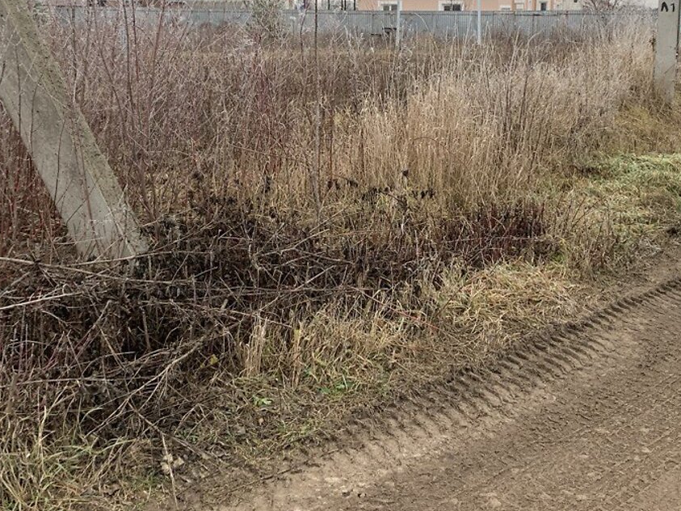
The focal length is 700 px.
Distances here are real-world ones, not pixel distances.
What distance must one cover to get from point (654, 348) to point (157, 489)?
2.50 m

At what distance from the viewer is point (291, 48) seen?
228 inches

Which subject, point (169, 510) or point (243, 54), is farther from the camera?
point (243, 54)

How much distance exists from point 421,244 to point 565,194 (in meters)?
1.97

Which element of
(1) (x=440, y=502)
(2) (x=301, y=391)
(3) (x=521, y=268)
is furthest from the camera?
(3) (x=521, y=268)

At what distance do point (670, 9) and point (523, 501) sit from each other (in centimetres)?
896

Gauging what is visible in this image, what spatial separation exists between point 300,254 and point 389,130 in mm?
1880

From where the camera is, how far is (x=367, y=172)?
528cm

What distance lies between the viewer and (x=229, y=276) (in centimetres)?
366

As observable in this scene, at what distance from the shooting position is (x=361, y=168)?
207 inches

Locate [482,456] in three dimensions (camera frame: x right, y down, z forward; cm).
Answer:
(56, 77, 279)

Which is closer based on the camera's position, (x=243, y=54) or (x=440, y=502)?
(x=440, y=502)

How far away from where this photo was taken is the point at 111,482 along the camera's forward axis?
2656mm

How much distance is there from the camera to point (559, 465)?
2.72 m

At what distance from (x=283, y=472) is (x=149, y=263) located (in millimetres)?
1270

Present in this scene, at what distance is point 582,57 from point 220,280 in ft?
24.6

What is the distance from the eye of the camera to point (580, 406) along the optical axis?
311 cm

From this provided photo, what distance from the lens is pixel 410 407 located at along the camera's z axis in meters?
3.13

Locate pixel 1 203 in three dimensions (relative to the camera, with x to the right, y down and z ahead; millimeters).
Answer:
(-1667, -272, 3593)

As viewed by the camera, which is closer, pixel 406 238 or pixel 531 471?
pixel 531 471

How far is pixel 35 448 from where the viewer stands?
265cm

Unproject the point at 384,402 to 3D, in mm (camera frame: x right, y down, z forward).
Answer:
(204, 631, 3164)

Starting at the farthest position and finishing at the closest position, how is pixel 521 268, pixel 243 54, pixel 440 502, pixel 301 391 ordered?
pixel 243 54 → pixel 521 268 → pixel 301 391 → pixel 440 502
